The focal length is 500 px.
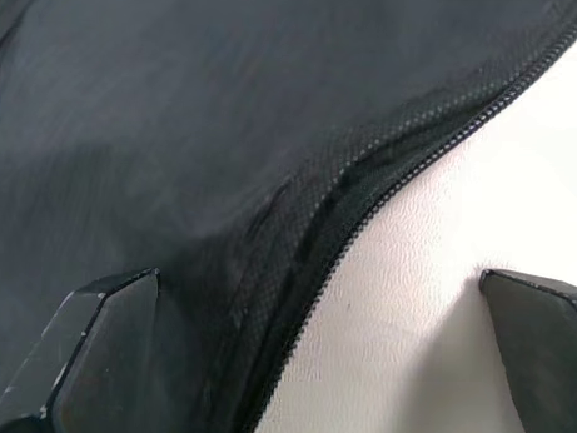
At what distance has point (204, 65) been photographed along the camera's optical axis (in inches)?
5.25

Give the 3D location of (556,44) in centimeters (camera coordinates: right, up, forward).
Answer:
(5.8, 3.8, 11.0)

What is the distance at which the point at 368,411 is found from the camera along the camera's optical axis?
9.8 centimetres

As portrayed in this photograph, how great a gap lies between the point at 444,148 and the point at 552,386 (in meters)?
0.054

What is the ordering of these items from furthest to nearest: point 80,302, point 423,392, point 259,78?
point 259,78 → point 423,392 → point 80,302

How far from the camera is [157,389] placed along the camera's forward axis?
0.096 m

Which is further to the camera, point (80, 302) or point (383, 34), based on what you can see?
point (383, 34)

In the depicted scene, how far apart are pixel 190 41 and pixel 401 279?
8.6cm

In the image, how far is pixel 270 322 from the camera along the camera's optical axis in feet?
0.322

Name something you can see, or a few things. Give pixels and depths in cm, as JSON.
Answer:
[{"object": "black fabric", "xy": [195, 130], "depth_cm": 12.4}]

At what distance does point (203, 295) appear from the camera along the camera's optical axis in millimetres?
101

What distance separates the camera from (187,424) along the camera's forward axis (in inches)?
3.71

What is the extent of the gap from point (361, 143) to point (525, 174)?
0.124 ft

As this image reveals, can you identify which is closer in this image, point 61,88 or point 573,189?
point 573,189

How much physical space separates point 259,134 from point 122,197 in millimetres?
37

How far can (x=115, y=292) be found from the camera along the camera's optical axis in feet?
0.255

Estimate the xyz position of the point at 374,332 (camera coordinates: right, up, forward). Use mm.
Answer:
(18, -24, 103)

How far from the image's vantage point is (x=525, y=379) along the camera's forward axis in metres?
0.086
